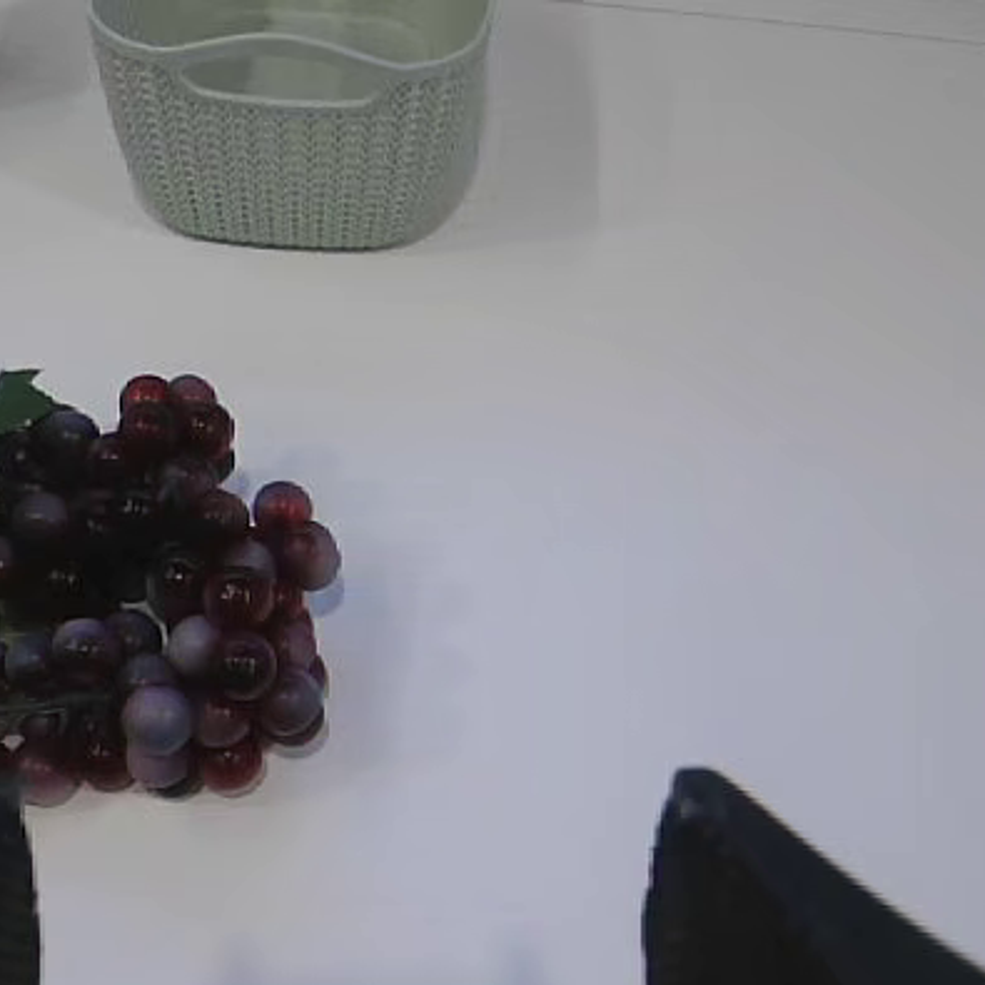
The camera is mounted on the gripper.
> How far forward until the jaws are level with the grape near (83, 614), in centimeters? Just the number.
22.7
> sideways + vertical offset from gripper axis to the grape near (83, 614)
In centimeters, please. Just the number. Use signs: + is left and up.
7.2, -9.5
